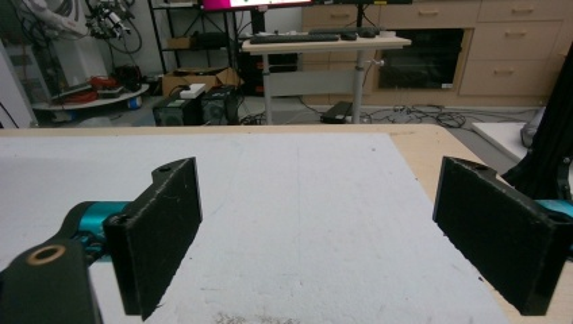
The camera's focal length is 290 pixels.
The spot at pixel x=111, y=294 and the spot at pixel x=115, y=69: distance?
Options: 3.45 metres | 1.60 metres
3.45 metres
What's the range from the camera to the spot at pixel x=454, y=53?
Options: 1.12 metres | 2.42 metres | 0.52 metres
2.42 metres
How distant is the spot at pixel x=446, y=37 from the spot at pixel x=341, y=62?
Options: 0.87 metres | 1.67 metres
0.87 metres
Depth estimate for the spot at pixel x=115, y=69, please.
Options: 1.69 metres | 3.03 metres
3.03 metres
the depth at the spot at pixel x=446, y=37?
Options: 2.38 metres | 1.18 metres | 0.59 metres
2.38 metres
